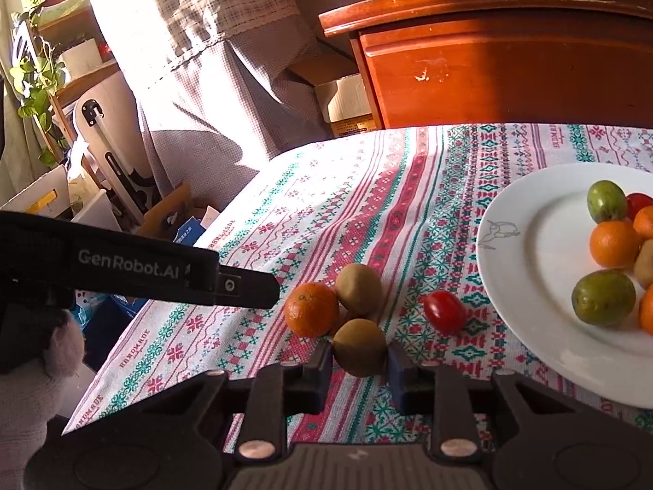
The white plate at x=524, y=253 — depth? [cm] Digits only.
18.7
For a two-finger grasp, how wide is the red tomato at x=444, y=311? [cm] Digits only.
2.6
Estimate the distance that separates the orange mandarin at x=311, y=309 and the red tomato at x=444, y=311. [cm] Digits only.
7.2
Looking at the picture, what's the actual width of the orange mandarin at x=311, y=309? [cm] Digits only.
3.3
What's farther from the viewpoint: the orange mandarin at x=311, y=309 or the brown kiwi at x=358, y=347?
orange mandarin
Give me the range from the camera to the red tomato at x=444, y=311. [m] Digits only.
0.172
